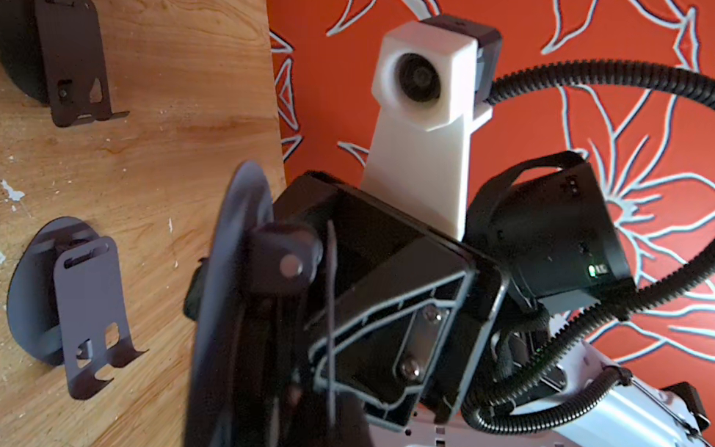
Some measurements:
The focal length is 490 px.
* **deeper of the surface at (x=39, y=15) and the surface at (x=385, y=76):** surface at (x=39, y=15)
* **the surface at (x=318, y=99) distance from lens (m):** 0.779
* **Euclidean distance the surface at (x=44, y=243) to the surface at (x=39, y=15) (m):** 0.133
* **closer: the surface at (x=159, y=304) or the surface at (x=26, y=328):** surface at (x=26, y=328)
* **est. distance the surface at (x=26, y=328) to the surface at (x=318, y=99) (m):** 0.558
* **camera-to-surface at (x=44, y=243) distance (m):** 0.306
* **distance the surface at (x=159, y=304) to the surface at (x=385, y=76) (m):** 0.312
